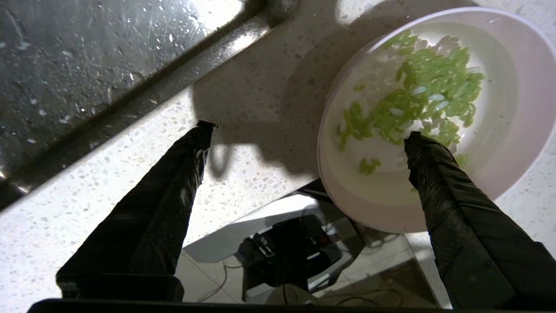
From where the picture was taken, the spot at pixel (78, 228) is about 21.8 cm away.
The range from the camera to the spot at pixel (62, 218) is 21.2 cm.
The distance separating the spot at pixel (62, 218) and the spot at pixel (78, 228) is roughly 1.3 cm.
